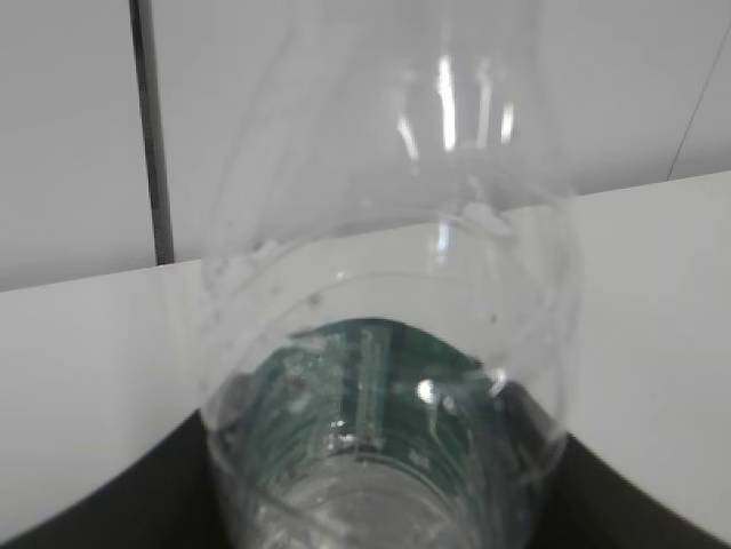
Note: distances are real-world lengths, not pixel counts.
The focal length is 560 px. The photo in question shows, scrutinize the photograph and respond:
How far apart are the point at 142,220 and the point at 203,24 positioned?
95 mm

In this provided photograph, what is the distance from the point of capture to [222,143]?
0.271m

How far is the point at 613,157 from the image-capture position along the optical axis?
42.5 cm

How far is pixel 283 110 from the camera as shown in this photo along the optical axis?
276 millimetres

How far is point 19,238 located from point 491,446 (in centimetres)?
23.3

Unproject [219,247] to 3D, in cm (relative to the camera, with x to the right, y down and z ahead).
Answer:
(-7.7, -0.4, 29.7)

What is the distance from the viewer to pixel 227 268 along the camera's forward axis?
11.36 inches

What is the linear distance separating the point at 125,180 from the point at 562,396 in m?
0.214

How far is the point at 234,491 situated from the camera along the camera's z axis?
100 millimetres

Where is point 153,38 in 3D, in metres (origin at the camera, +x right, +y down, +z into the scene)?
(-0.087, -0.089, 0.233)

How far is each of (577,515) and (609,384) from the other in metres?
0.184

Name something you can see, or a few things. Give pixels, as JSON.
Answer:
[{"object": "yibao mineral water", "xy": [382, 344]}]

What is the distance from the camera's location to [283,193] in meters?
0.301

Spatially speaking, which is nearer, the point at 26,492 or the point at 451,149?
the point at 26,492

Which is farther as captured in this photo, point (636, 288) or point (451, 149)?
point (451, 149)

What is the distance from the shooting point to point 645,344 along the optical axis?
26.8 cm

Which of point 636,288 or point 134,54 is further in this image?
point 636,288

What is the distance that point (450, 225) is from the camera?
35.1cm
